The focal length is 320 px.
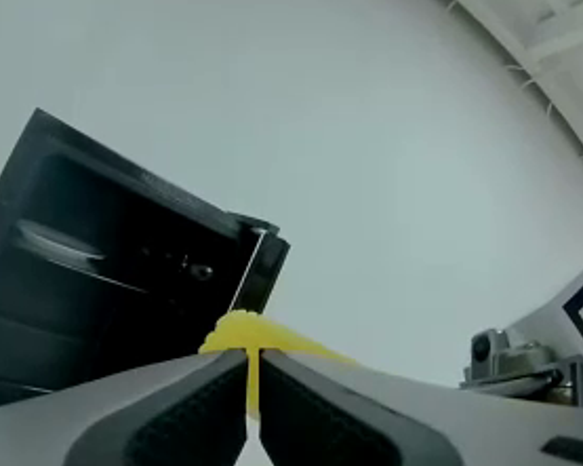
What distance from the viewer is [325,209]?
1246 millimetres

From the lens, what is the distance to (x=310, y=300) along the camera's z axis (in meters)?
1.247

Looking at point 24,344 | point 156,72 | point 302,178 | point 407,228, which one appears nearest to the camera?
point 24,344

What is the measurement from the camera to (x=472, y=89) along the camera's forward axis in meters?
1.559

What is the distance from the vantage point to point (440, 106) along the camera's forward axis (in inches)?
57.74

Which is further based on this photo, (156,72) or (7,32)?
(156,72)

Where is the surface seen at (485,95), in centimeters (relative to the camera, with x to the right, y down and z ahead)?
(113.7, -75.3, 160.3)

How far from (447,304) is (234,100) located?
4.486ft

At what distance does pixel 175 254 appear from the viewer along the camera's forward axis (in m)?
0.521

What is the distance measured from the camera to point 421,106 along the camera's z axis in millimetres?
1418

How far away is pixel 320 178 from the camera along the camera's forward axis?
4.037ft

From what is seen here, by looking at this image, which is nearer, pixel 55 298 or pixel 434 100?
pixel 55 298

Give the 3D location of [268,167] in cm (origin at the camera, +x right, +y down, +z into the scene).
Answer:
(-8.4, -24.0, 114.9)

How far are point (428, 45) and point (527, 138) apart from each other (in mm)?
943

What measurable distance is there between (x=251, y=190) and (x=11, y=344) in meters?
0.857

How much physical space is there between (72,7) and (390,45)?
1.346 m

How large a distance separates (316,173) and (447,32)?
47.34 inches

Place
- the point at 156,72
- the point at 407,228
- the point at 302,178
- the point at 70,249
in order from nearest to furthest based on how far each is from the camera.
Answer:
the point at 70,249
the point at 156,72
the point at 302,178
the point at 407,228

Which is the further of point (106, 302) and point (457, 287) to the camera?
point (457, 287)

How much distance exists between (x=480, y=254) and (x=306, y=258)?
1025 mm

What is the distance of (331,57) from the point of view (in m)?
1.222

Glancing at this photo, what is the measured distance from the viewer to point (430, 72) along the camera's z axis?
1.437m

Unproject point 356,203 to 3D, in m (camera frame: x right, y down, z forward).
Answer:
(0.269, -0.118, 1.298)
